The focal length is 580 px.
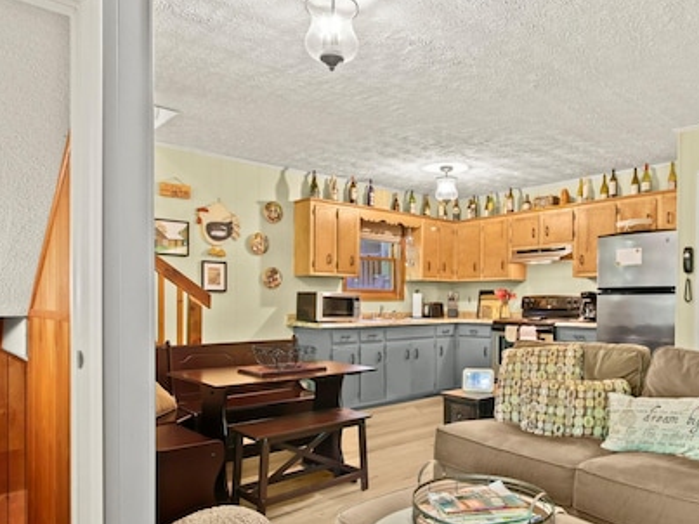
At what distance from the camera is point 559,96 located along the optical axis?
3.82 meters

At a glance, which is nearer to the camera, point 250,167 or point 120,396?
point 120,396

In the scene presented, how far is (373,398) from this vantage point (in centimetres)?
584

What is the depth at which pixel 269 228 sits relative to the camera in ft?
19.6

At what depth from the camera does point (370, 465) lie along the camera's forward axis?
3.83 metres

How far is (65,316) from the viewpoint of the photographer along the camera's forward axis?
212cm

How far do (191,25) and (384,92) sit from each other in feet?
4.27

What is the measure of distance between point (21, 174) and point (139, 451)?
106 centimetres

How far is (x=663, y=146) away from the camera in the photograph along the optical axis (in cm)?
486

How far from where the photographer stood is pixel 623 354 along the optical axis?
2784mm

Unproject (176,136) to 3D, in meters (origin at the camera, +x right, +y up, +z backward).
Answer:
(-1.41, 1.03, -5.05)

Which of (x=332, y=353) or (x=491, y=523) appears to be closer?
(x=491, y=523)

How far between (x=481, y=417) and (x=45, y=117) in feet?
8.93

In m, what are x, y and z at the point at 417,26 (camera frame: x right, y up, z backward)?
(0.35, 1.16, -2.95)

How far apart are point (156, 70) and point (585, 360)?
2959mm

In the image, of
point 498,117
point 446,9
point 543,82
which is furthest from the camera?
point 498,117

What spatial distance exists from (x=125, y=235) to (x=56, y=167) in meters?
0.43

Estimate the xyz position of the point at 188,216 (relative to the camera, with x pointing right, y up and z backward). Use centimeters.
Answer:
(-143, 40, -542)

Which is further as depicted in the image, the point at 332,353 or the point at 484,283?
the point at 484,283

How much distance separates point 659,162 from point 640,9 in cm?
314

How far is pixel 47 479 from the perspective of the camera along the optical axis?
7.85 feet

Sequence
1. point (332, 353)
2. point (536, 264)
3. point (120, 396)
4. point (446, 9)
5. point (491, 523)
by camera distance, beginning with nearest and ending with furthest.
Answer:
1. point (491, 523)
2. point (120, 396)
3. point (446, 9)
4. point (332, 353)
5. point (536, 264)

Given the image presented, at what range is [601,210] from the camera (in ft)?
18.8
